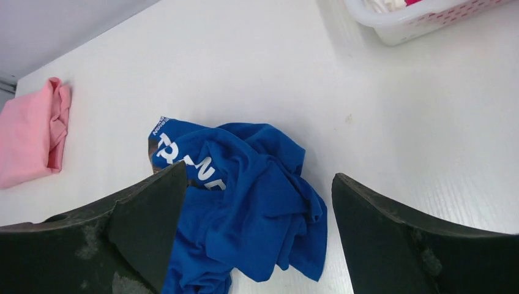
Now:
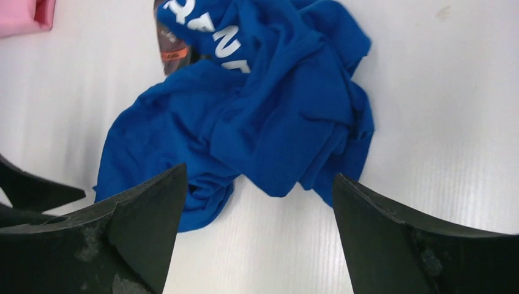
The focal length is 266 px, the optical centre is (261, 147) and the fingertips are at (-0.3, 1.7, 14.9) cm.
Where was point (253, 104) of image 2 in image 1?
[231, 212]
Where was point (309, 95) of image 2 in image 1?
[268, 200]
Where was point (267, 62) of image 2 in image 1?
[235, 182]
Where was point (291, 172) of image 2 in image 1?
[268, 259]
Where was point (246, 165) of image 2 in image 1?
[236, 259]
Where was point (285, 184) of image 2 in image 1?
[267, 269]
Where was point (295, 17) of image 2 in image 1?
[247, 149]
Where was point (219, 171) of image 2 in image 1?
[216, 269]
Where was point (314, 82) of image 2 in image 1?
[269, 190]
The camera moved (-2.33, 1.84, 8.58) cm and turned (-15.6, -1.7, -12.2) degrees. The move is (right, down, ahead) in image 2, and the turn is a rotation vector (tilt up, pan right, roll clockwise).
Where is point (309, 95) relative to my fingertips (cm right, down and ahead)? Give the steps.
Match in image 1: (268, 200)
Lens distortion: small
Corrected for the turn = (268, 200) rotated by (15.6, 1.7, 12.2) degrees = (272, 129)
Shift in x = 272 - 309 = -37 px
Pixels from centre = 272 - 261 = 11 px
Depth = (focal length * move right - pixels from centre * move ahead) / shift = (266 * (-2.33) - 11 * 8.58) / (-37) = (-619.78 - 94.38) / (-37) = -714.16 / (-37) = 19.3 cm
Right of the camera = (x - centre x) * depth / focal length = (309 - 261) * 19.3 / 266 = 3.5 cm
Down from the camera = (y - centre y) * depth / focal length = (95 - 147) * 19.3 / 266 = -3.8 cm
From the fingertips = (right, down, depth) - fingertips = (3.5, -3.8, 19.3) - (-0.3, 1.7, 14.9) = (3.8, -5.5, 4.4) cm
Would closing now pinch that exact spot? no
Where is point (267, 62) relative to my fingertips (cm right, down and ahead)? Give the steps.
Match in image 1: (235, 182)
Lens distortion: small
Corrected for the turn = (235, 182) rotated by (15.6, 1.7, 12.2) degrees = (244, 104)
Shift in y = 104 - 62 = 42 px
Pixels from centre = 104 - 147 = -43 px
Depth = (focal length * move down - pixels from centre * move ahead) / shift = (266 * 1.84 - (-43) * 8.58) / 42 = (489.44 - (-368.94)) / 42 = 858.38 / 42 = 20.4 cm
Right of the camera = (x - centre x) * depth / focal length = (267 - 261) * 20.4 / 266 = 0.5 cm
Down from the camera = (y - centre y) * depth / focal length = (62 - 147) * 20.4 / 266 = -6.5 cm
From the fingertips = (right, down, depth) - fingertips = (0.5, -6.5, 20.4) - (-0.3, 1.7, 14.9) = (0.8, -8.2, 5.5) cm
Would closing now pinch that exact spot? no
